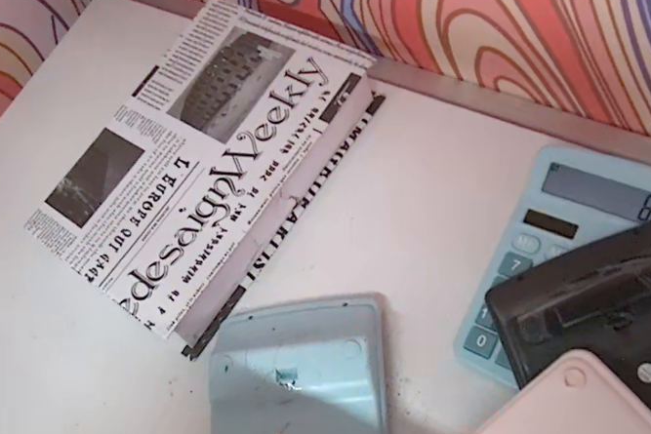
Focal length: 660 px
In reality, the newspaper is 25.1 centimetres wide.
Measured from the camera, the newspaper is 49.5 centimetres away.
